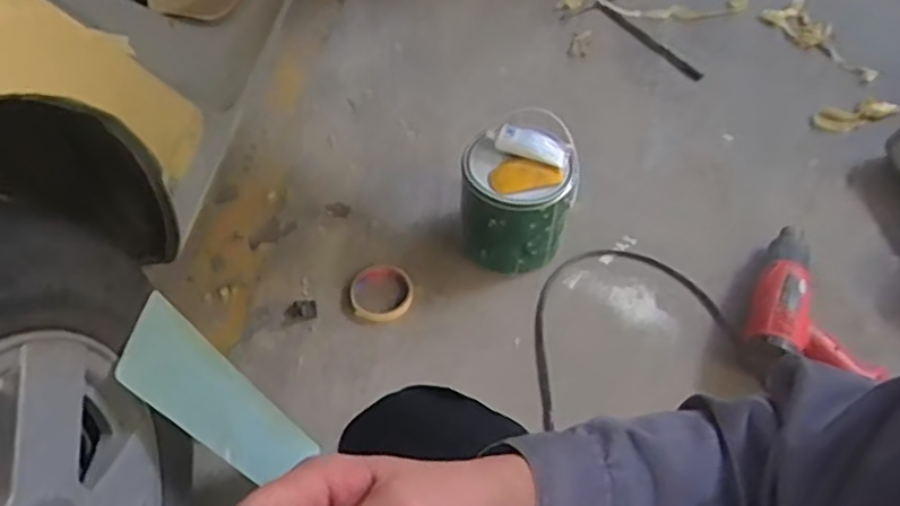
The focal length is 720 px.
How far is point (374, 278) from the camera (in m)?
1.024
